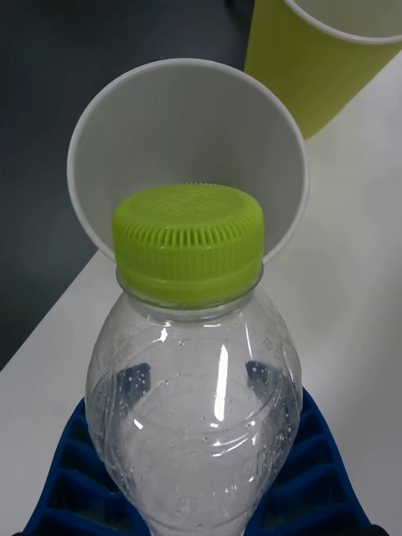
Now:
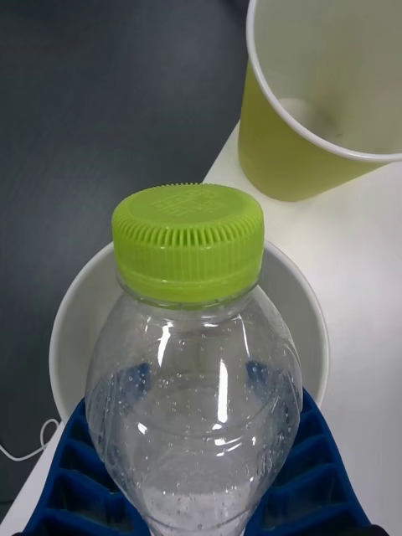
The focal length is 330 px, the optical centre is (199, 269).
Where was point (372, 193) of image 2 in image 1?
[355, 144]
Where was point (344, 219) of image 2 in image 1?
[330, 162]
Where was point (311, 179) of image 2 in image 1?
[303, 88]
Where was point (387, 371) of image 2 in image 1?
[361, 300]
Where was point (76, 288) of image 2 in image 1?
[101, 98]
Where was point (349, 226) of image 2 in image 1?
[334, 168]
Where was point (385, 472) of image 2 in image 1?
[355, 396]
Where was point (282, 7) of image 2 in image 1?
out of view
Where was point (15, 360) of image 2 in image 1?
out of view
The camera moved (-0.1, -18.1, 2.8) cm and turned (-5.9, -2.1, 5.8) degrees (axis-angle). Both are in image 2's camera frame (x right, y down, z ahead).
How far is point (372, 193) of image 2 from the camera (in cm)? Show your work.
In image 1: (355, 144)
Lens distortion: small
Corrected for the turn = (355, 144) rotated by (5.9, 2.1, -5.8) degrees = (362, 84)
Shift in y = 84 − 193 = -109 px
Pixels from centre = 84 − 269 = -185 px
Depth = (focal length × move down − pixels from centre × move ahead) ÷ shift = (330 × (-18.1) − (-185) × 2.8) ÷ (-109) = (-5973 − (-518)) ÷ (-109) = -5455 ÷ (-109) = 50.0 cm
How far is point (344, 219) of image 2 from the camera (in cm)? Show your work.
In image 1: (330, 162)
Lens distortion: small
Corrected for the turn = (330, 162) rotated by (5.9, 2.1, -5.8) degrees = (336, 107)
Shift in y = 107 − 219 = -112 px
Pixels from centre = 107 − 269 = -162 px
Depth = (focal length × move down − pixels from centre × move ahead) ÷ shift = (330 × (-18.1) − (-162) × 2.8) ÷ (-112) = (-5973 − (-453.6)) ÷ (-112) = -5519.4 ÷ (-112) = 49.3 cm
